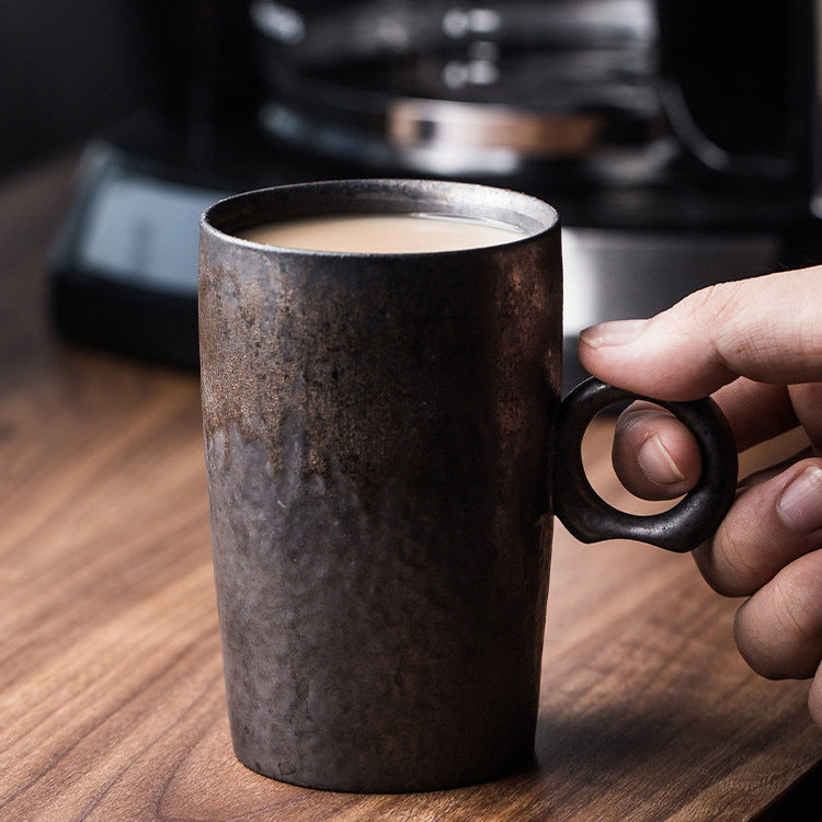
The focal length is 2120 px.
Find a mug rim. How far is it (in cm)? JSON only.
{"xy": [361, 204], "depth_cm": 46.2}
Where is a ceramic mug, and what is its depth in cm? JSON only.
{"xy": [397, 487], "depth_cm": 42.1}
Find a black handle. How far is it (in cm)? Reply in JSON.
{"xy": [630, 525], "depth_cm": 44.2}
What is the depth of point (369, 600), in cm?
43.0
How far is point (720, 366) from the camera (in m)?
0.45
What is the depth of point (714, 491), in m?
0.44
